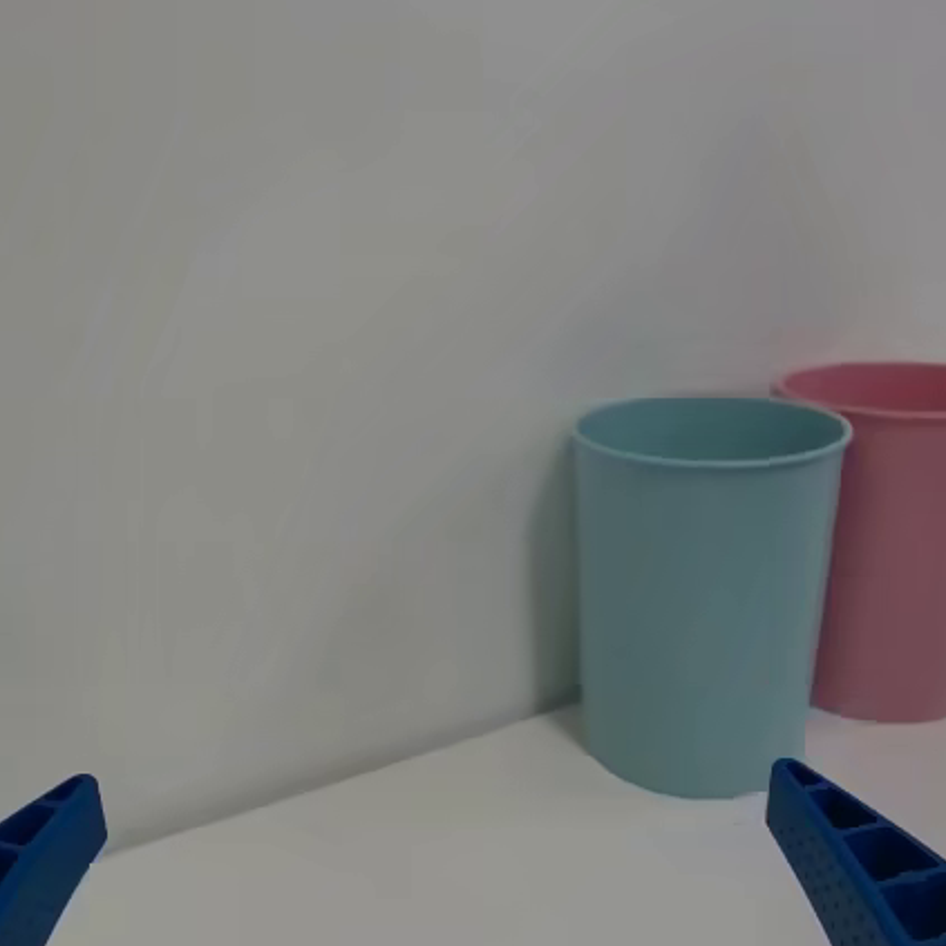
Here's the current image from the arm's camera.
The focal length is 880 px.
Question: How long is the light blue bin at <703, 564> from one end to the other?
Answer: I'd guess 263 mm.

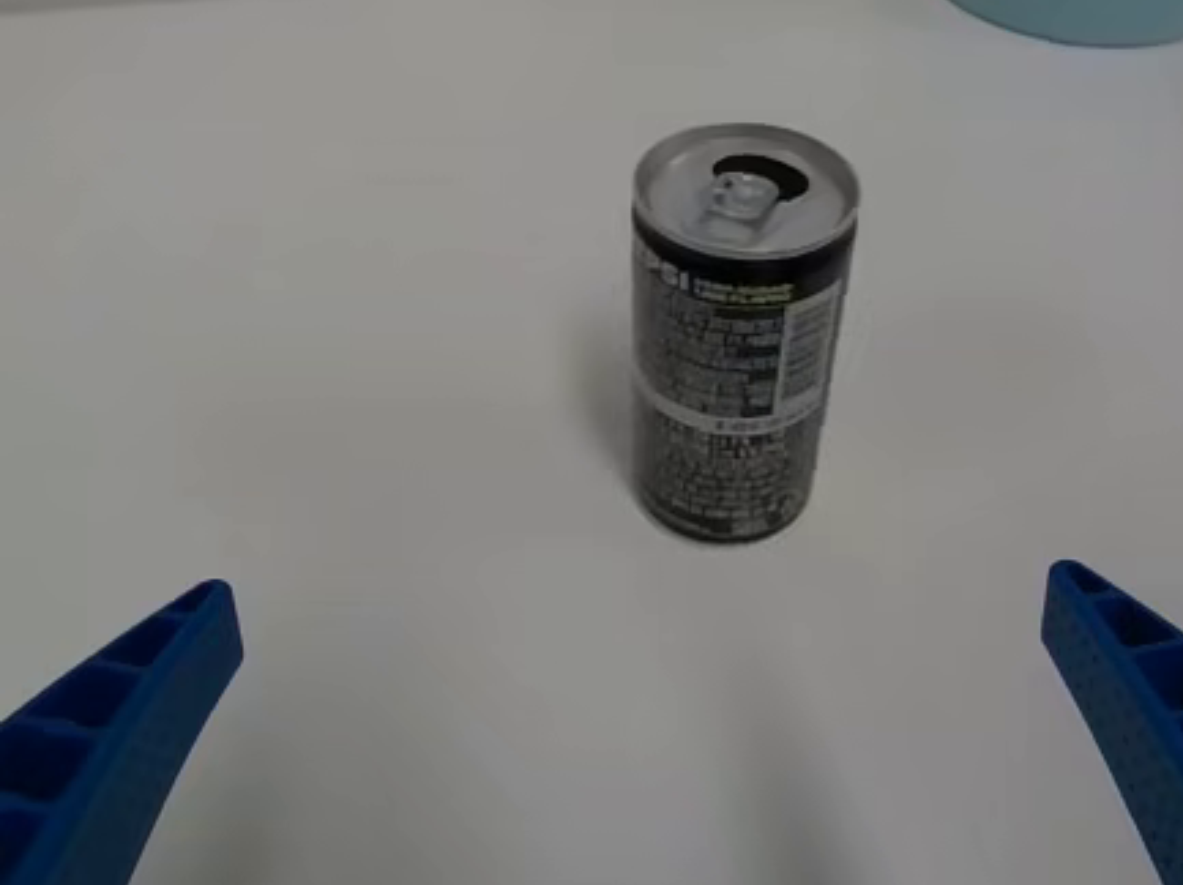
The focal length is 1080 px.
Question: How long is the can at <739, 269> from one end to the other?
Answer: I'd guess 106 mm.

